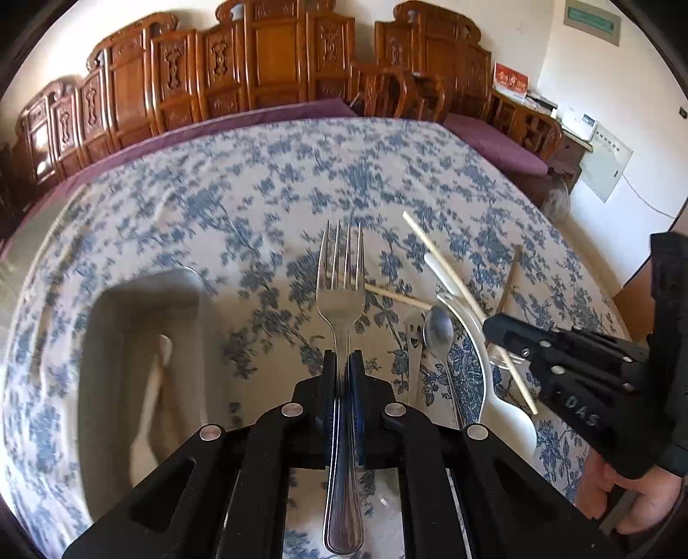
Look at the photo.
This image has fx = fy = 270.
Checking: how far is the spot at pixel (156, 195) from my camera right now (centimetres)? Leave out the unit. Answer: 32.6
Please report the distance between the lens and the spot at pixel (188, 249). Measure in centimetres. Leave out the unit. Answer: 26.1
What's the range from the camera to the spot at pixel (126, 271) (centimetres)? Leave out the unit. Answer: 23.8
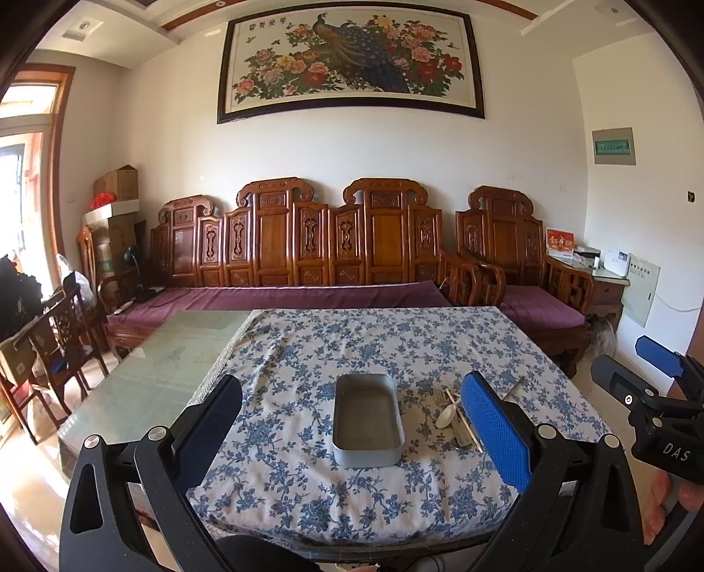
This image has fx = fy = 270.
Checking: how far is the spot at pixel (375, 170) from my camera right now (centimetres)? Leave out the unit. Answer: 154.8
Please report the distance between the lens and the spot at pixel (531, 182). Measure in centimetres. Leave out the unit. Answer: 148.4
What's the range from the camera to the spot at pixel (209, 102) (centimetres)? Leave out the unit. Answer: 134.9
